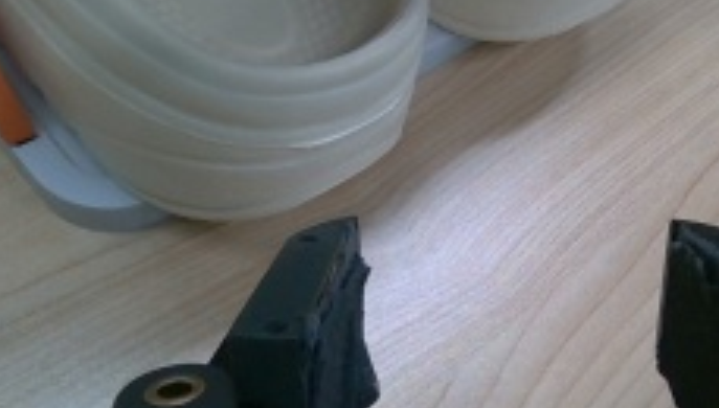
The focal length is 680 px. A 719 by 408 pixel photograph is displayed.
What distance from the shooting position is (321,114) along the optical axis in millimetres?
147

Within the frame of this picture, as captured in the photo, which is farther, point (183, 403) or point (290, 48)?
point (290, 48)

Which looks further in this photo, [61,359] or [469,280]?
[469,280]

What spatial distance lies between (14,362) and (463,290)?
0.373 feet

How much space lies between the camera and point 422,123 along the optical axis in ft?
0.729

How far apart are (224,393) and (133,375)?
4.22 inches

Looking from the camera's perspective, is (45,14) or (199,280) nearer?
(45,14)

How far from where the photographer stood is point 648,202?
0.221 metres

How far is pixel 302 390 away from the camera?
0.075 metres

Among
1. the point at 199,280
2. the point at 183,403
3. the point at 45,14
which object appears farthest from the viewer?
the point at 199,280

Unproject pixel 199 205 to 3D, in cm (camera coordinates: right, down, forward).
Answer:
(-3.7, 0.1, 16.6)

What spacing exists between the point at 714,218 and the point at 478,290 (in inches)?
3.72

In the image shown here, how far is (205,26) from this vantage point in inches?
6.71

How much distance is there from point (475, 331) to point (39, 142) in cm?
12.3

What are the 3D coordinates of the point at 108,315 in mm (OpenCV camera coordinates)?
(-61, 28, 175)

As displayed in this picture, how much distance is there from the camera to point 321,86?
0.143m

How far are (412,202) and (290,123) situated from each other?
69 millimetres

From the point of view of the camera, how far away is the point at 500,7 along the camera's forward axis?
20.9cm

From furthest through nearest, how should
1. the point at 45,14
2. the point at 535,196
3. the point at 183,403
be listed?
the point at 535,196
the point at 45,14
the point at 183,403

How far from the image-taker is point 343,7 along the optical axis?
0.175 meters

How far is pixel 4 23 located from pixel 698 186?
210 millimetres

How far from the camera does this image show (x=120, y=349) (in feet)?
0.562

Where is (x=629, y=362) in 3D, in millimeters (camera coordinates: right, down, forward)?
(79, 46, 189)
